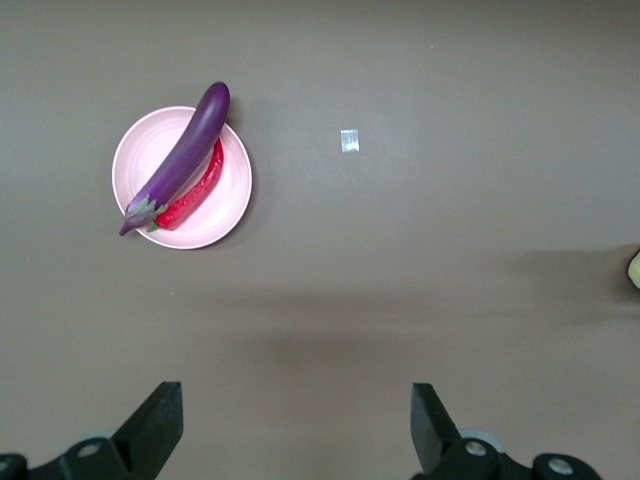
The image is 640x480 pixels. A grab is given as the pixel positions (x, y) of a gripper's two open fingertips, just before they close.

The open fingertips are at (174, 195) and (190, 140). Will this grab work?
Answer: No

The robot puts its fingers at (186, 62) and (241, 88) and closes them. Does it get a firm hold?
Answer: No

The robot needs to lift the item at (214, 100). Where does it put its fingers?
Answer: [[165, 151], [206, 201]]

